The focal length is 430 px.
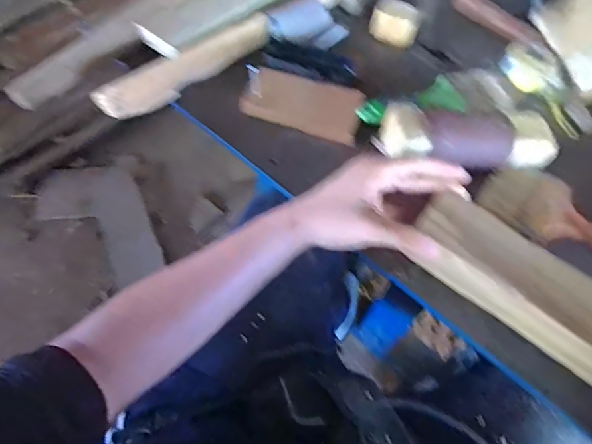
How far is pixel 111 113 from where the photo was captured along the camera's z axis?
479 millimetres

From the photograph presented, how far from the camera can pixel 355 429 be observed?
440 millimetres

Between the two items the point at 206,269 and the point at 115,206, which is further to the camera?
the point at 115,206

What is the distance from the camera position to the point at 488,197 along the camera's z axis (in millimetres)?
478

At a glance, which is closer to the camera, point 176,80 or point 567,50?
point 176,80

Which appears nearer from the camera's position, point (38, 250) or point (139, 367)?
point (139, 367)

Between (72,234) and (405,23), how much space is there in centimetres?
108.2

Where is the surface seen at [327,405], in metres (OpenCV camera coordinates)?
(0.032, 0.191, 0.451)

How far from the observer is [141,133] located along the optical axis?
134.4cm

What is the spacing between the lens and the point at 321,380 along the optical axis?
47.1 cm

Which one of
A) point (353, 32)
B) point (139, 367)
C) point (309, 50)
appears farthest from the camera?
point (353, 32)

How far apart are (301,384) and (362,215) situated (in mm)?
200

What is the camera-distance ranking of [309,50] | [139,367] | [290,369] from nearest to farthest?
[139,367] < [290,369] < [309,50]

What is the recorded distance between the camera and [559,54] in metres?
0.580

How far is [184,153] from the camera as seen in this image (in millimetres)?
1391

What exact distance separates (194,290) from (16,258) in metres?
1.034

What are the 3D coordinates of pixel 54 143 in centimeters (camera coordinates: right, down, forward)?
(-72.4, -23.3, 125.4)

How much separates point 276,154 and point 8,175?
1033 millimetres

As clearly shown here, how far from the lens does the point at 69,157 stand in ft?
4.227

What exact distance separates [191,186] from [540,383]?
1.200 meters

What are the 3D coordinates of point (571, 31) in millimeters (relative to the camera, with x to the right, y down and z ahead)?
(335, -232, 558)

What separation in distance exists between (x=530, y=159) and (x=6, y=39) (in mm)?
1464

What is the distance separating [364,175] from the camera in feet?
1.277
